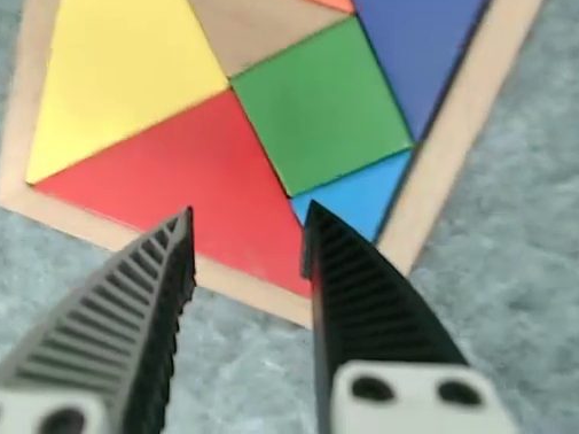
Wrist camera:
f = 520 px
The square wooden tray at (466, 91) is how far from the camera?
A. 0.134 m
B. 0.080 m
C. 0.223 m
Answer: A
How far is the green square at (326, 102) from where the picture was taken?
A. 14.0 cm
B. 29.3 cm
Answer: A
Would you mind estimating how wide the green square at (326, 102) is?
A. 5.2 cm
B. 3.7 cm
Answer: B
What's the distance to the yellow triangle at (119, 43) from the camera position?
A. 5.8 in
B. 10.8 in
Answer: A
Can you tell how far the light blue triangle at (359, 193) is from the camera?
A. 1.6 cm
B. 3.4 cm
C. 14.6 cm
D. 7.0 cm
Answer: C
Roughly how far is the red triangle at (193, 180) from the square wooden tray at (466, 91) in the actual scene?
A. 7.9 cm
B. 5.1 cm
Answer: A
